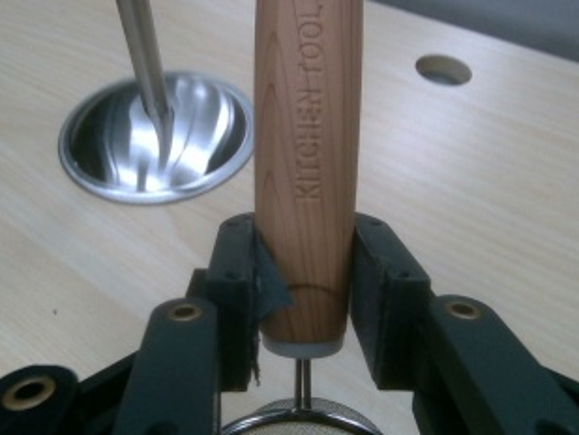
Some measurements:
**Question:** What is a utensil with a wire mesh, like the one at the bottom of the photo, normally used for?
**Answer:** Straining or sifting food

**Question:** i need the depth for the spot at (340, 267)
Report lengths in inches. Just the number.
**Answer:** 4

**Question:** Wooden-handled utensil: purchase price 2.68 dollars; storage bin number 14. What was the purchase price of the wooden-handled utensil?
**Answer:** 2.68 dollars

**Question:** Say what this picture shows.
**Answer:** A black two-jawed gripper holds a kitchen utensil by its wooden handle above a pale wood-look surface.

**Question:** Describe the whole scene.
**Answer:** Two black gripper jaws are closed around a brown wood-grain handle, with metal wires leading to a mesh at the bottom of the view. Behind it is a light wood-look surface with a shiny round metal bowl-like object on the left and a metal rod reaching over it. A round hole is visible in the surface at the upper right.

